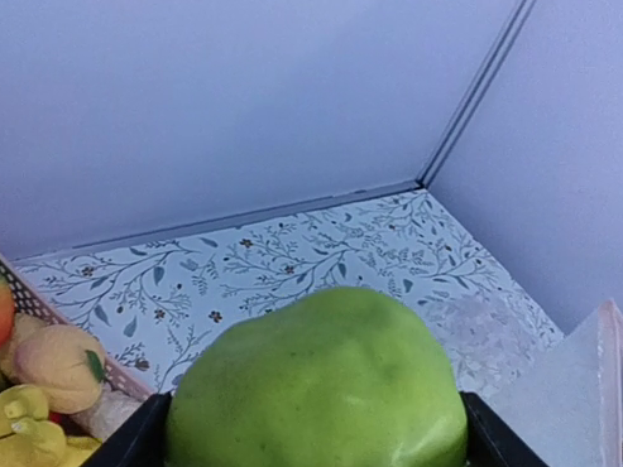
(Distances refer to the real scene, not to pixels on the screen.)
distance pixel (583, 6) to pixel (207, 105): 72.9 centimeters
pixel (583, 6) depth (from camera): 64.2 centimeters
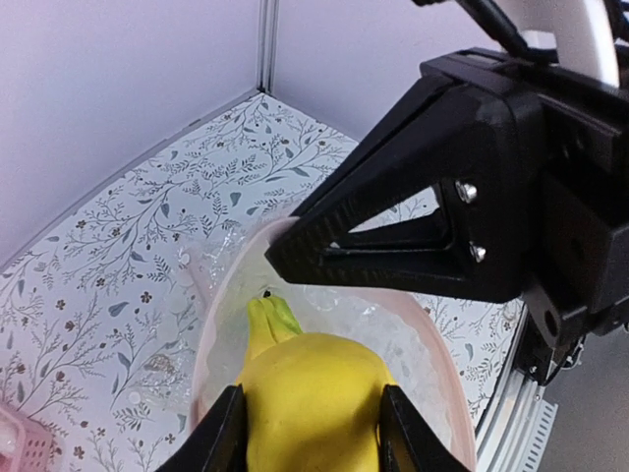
distance pixel (407, 243) to pixel (81, 111): 54.9 centimeters
pixel (445, 243) depth (from camera): 10.9 centimeters
